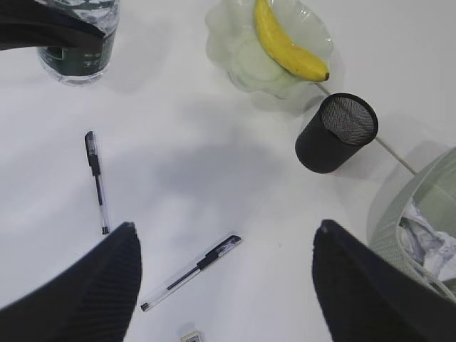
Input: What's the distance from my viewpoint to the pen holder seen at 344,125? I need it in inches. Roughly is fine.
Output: ~21in.
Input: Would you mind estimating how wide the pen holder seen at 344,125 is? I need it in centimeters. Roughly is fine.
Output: ~8cm.
